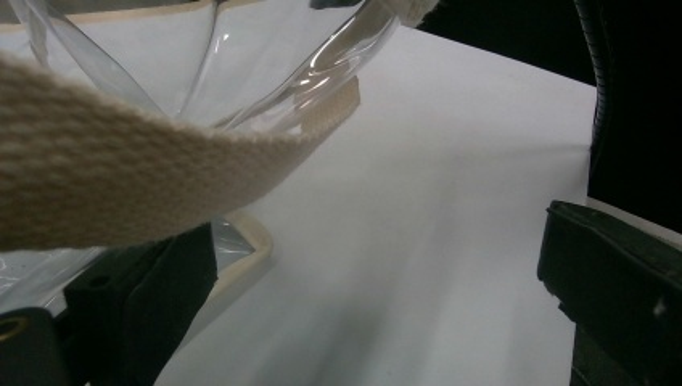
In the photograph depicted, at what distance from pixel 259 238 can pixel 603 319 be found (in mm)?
150

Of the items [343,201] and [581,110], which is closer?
[343,201]

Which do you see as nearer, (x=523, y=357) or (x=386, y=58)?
(x=523, y=357)

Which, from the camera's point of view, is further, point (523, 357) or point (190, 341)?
point (523, 357)

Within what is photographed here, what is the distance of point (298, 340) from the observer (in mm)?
148

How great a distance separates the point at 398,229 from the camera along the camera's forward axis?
0.211 metres

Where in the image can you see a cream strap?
(121,188)

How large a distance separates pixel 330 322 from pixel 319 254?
39 millimetres

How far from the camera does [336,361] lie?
145 millimetres

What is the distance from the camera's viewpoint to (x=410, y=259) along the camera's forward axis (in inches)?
7.66

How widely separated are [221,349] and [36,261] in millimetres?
91

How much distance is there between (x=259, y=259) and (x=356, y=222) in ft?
0.207

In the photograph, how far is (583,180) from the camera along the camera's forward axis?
0.295 m

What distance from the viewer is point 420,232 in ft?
0.700

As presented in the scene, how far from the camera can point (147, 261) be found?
0.214 feet

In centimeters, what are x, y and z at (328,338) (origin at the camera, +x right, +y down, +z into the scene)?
(-0.6, 6.3, 15.2)

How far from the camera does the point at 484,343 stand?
0.536ft

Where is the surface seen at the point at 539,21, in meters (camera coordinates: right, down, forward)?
(0.353, -0.306, 0.617)
